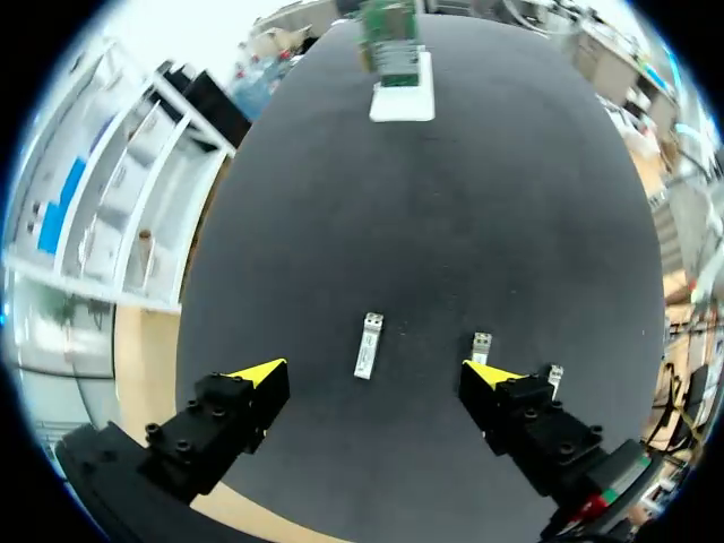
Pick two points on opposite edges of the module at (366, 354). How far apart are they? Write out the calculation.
True size: about 5.7 cm
Edge pixels: (362, 378), (375, 313)
Apparent size = sqrt((375 - 362)^2 + (378 - 313)^2) = 66 px
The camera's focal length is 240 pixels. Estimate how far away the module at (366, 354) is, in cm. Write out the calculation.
Depth = focal length * true size / apparent size = 240 * 5.7 / 66 = 20.7 cm
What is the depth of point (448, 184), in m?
0.220
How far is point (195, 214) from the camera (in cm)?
110.9
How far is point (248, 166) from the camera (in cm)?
28.6
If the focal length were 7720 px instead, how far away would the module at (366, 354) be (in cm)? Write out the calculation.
Depth = focal length * true size / apparent size = 7720 * 5.7 / 66 = 666.7 cm
